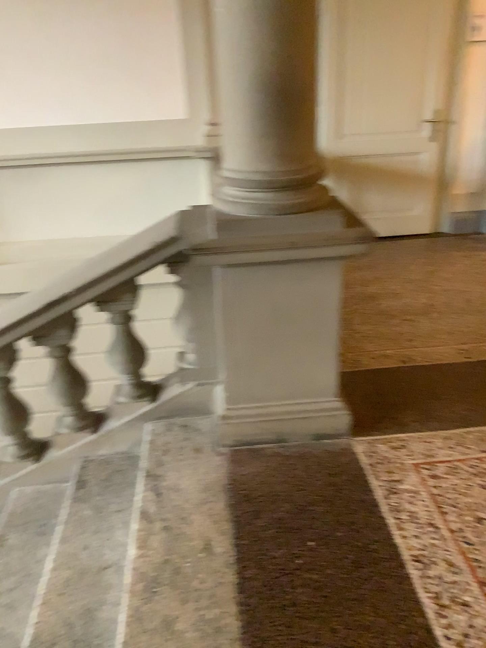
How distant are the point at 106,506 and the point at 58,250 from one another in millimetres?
3109

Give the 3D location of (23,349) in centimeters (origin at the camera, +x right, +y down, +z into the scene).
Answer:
(-96, 14, 235)

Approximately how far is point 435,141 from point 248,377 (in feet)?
11.1

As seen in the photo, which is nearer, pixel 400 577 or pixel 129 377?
pixel 400 577

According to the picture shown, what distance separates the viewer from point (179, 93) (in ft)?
14.4

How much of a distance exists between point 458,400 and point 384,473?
0.66 meters

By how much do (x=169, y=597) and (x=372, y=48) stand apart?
4213 millimetres

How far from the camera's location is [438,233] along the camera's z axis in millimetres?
4949

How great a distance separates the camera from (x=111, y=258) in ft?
7.72

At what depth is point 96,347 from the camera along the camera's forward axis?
2.38 meters

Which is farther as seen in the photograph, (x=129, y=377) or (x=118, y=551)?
(x=129, y=377)

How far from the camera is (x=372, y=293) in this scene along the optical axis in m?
3.74

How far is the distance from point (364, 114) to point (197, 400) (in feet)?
10.3

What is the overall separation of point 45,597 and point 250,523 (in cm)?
76

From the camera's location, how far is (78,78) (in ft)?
14.2

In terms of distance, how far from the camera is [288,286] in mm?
2043

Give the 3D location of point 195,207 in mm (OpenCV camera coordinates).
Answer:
(-188, -437, 2152)

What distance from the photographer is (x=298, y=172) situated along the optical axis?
75.8 inches

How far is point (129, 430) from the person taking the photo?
253 cm

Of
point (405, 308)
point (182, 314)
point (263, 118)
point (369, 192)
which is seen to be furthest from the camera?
point (369, 192)

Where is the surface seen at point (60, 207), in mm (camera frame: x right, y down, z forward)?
(-1584, -956, 4707)

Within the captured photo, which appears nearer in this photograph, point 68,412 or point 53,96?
point 68,412

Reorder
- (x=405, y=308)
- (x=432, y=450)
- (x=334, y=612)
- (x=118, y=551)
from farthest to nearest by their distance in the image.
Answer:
(x=405, y=308)
(x=432, y=450)
(x=118, y=551)
(x=334, y=612)
